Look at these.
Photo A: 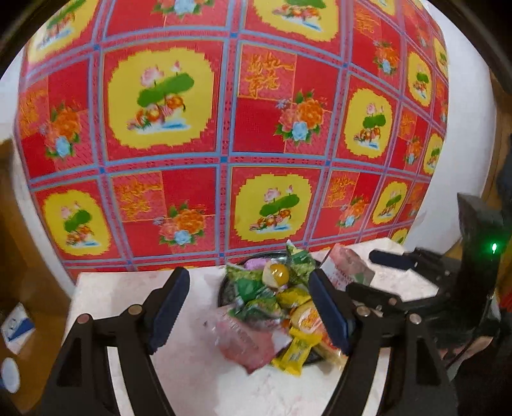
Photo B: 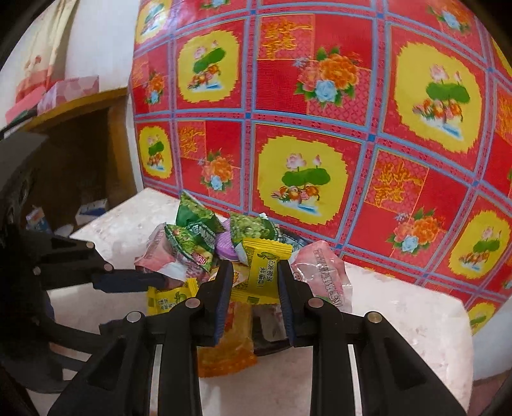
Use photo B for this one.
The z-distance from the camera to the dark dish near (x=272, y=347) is 5.0 inches.
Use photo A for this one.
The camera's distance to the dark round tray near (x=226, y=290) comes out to 8.9 inches.
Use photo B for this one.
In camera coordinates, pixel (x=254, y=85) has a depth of 7.8 inches.
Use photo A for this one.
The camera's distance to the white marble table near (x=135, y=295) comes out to 8.5 inches.
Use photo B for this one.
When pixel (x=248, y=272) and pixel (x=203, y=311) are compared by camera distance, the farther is pixel (x=248, y=272).
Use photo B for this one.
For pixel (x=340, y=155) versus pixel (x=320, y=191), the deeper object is pixel (x=320, y=191).
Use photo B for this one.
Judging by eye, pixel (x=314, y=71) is 6.3 inches from the camera.
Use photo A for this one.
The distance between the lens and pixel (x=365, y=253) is 12.9 inches.
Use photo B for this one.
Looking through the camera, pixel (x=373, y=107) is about 6.0 inches away.
